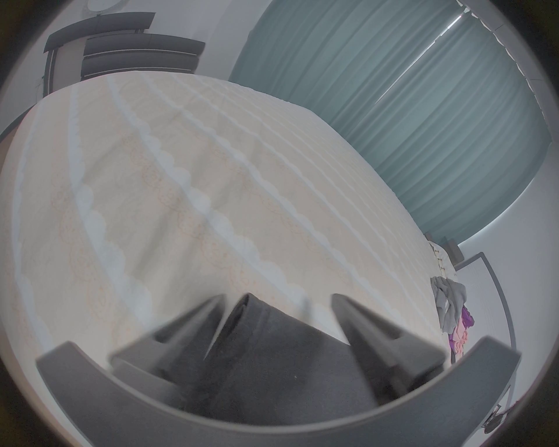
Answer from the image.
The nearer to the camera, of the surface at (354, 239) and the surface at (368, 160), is the surface at (354, 239).
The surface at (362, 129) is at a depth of 1.103 m.
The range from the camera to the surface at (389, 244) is 0.292 m.
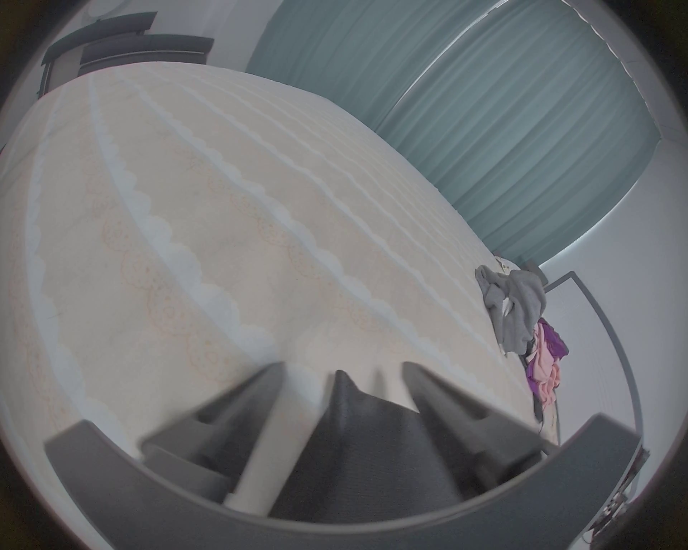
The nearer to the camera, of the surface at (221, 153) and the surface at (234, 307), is the surface at (234, 307).
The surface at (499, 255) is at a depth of 1.258 m.
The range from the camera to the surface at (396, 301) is 0.154 m.
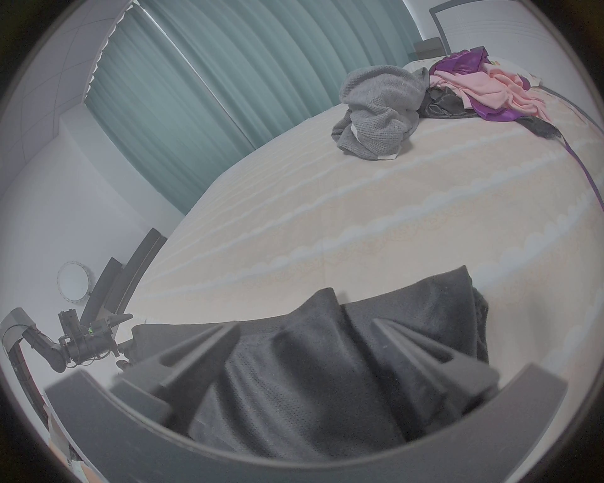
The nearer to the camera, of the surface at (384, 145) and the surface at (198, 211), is the surface at (384, 145).
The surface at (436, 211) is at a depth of 0.113 m.
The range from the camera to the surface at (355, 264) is 0.126 m.
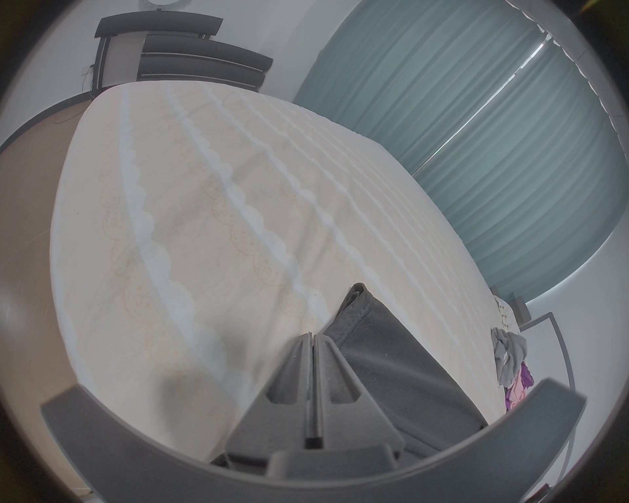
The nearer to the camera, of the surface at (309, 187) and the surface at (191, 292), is the surface at (191, 292).
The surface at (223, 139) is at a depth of 0.164 m.
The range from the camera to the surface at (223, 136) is 0.166 m.
